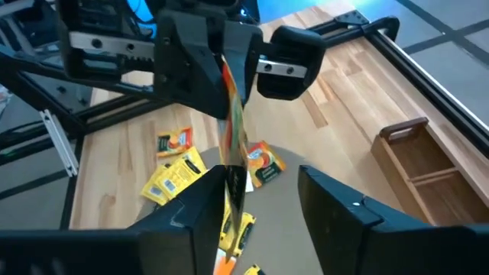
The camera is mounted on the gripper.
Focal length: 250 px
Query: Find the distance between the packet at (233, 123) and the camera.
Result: 11.0 cm
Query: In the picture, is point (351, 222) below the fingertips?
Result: Yes
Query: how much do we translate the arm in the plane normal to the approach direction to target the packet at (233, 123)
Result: Left by 1.5 cm / up by 2.3 cm
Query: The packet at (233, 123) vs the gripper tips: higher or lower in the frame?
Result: Higher
